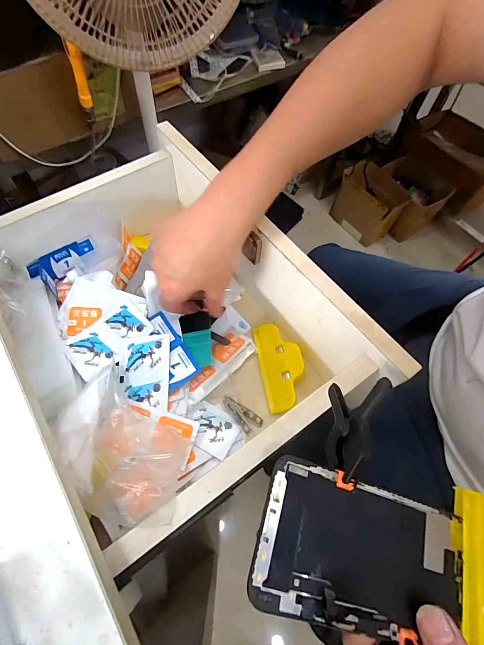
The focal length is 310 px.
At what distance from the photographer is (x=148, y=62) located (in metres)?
0.523

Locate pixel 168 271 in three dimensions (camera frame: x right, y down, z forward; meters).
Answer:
(-0.068, -0.046, 0.279)

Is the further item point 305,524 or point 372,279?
point 372,279

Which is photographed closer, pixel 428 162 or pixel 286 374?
pixel 286 374

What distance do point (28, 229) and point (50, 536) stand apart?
30.4 centimetres

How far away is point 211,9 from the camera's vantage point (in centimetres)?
47.3

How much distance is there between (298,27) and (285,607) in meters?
1.139

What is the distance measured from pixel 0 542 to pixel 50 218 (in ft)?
1.002

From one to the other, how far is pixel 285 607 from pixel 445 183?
141.2cm

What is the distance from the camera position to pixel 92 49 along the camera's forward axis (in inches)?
18.63

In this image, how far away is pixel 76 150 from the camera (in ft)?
2.162

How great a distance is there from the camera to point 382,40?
9.05 inches

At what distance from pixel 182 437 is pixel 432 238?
1.285 metres

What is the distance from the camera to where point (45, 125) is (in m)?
0.583

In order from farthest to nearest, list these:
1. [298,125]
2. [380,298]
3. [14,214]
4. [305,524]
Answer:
[380,298], [14,214], [298,125], [305,524]

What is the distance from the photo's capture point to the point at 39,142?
0.599 meters

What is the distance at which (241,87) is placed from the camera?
774 mm

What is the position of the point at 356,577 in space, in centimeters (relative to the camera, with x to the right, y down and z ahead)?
(6.0, 13.6, 16.9)

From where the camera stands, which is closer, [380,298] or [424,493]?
[424,493]

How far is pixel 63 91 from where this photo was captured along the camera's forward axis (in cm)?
55.5

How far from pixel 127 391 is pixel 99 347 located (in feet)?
0.203

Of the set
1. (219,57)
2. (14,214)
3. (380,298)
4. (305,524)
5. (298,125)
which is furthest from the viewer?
(219,57)

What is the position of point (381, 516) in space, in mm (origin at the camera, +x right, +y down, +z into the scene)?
(79, 112, 185)
